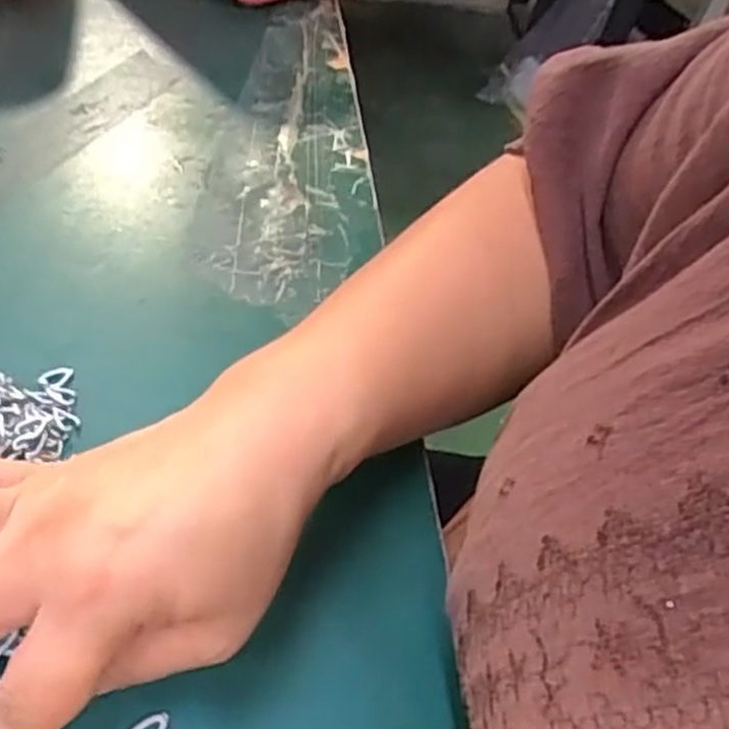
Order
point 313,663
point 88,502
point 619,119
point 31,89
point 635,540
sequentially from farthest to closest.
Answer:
1. point 31,89
2. point 619,119
3. point 313,663
4. point 88,502
5. point 635,540

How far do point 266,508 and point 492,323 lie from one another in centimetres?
12.4

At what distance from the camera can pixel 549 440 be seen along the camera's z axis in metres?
0.222

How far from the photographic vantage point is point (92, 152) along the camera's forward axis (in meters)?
0.439

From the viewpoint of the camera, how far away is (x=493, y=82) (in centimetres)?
209.8

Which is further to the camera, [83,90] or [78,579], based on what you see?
[83,90]

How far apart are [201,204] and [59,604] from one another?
0.918ft

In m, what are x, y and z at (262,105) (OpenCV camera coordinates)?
(-0.067, -0.165, 0.502)

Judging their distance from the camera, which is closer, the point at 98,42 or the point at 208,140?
the point at 208,140

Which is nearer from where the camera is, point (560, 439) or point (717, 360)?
point (717, 360)

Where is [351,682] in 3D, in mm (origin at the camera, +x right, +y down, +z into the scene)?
(-5, 108, 266)

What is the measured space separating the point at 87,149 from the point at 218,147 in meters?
0.076

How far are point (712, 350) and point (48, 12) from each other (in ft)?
1.667

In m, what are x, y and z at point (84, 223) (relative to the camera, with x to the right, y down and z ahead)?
(-0.145, -0.073, 0.393)

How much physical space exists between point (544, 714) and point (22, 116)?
43.5cm

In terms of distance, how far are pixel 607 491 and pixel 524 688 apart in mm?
52

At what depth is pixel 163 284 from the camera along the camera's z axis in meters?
0.376

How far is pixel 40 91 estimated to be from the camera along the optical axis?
1.563ft

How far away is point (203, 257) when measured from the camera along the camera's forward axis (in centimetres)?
39.5

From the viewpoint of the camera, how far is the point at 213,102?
1.636 ft

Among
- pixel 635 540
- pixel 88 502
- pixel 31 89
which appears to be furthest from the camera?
pixel 31 89

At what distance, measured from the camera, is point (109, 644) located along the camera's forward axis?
195 mm

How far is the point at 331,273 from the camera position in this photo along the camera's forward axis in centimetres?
40.7
